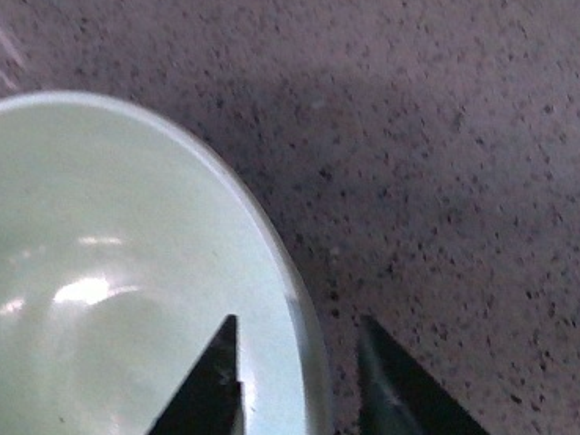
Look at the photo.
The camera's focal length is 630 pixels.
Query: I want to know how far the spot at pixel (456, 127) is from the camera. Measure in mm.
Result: Looks like 203 millimeters.
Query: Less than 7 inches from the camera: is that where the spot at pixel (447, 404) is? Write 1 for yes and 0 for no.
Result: 1
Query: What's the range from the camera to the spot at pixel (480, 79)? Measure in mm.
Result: Close to 207 millimeters.
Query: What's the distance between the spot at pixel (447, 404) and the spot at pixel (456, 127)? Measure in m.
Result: About 0.139 meters.
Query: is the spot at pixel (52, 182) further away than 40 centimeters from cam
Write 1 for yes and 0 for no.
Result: 0
